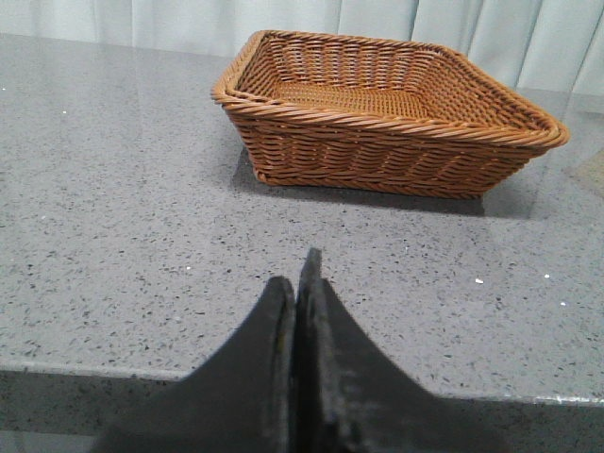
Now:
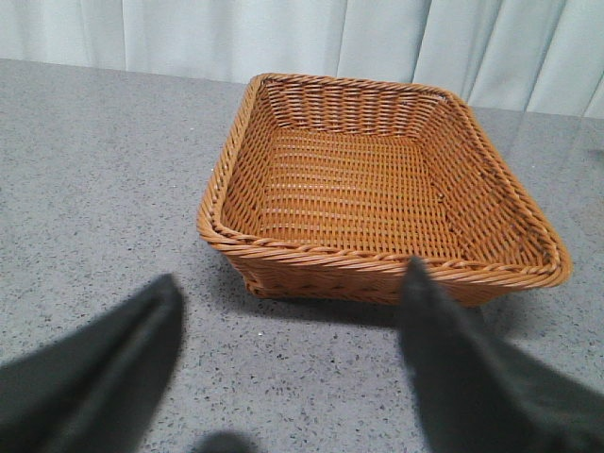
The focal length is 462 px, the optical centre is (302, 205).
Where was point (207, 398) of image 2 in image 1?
[223, 242]
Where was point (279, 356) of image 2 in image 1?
[291, 220]
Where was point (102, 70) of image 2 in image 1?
[109, 46]
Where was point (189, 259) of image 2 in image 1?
[199, 159]
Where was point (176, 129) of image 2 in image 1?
[183, 83]
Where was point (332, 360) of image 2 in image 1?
[342, 225]
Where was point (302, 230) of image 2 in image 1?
hidden
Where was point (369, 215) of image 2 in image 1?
hidden
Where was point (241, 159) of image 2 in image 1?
[249, 76]
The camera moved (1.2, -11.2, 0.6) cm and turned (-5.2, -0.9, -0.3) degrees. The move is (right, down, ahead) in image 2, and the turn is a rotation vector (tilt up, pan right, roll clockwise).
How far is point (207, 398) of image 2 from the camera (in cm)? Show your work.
Match in image 1: (223, 242)
Lens distortion: small
Corrected for the turn = (223, 242) rotated by (5.2, 0.9, 0.3) degrees = (231, 200)
Shift in y = 200 − 398 = -198 px
Pixels from centre = 200 − 205 = -5 px
Depth = (focal length × move down − pixels from centre × move ahead) ÷ shift = (462 × (-11.2) − (-5) × 0.6) ÷ (-198) = (-5174.4 − (-3)) ÷ (-198) = -5171.4 ÷ (-198) = 26.1 cm
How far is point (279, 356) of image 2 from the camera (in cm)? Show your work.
Match in image 1: (291, 220)
Lens distortion: small
Corrected for the turn = (291, 220) rotated by (5.2, 0.9, 0.3) degrees = (298, 178)
Shift in y = 178 − 356 = -178 px
Pixels from centre = 178 − 205 = -27 px
Depth = (focal length × move down − pixels from centre × move ahead) ÷ shift = (462 × (-11.2) − (-27) × 0.6) ÷ (-178) = (-5174.4 − (-16.2)) ÷ (-178) = -5158.2 ÷ (-178) = 29.0 cm
